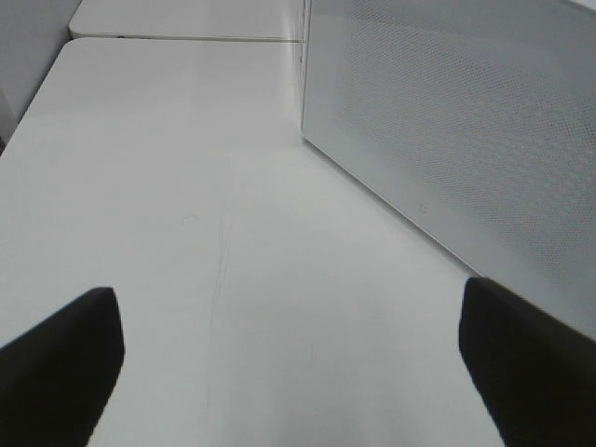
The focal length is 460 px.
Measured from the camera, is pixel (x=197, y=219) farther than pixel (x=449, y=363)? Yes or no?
Yes.
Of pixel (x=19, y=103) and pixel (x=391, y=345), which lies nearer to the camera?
Between pixel (x=19, y=103) and pixel (x=391, y=345), the one that comes first in depth is pixel (x=391, y=345).
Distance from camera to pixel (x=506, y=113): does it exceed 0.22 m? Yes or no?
Yes.
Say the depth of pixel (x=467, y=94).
Relative to the camera, pixel (x=467, y=94) sits at a depth of 0.337 m.
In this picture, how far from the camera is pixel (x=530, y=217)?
In camera coordinates, pixel (x=530, y=217) has a depth of 0.343 m.
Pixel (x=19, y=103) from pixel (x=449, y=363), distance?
A string stretched from pixel (x=19, y=103) to pixel (x=449, y=363) would measure 0.545 m.
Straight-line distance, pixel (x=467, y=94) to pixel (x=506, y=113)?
The actual distance between pixel (x=467, y=94) and pixel (x=506, y=113) is close to 0.031 m.
